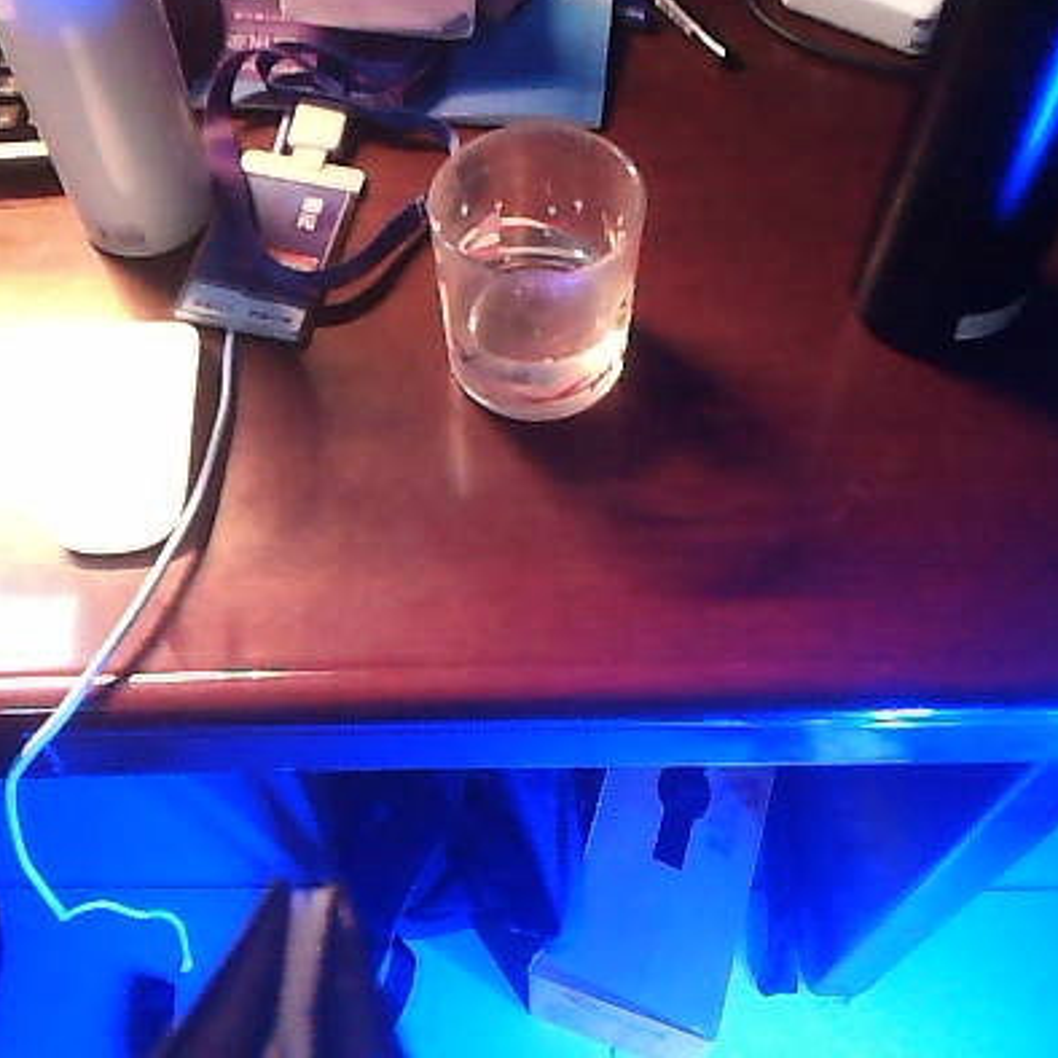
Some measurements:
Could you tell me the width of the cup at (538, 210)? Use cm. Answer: 7.2
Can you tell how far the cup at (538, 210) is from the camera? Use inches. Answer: 19.2
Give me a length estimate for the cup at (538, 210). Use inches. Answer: 4.6
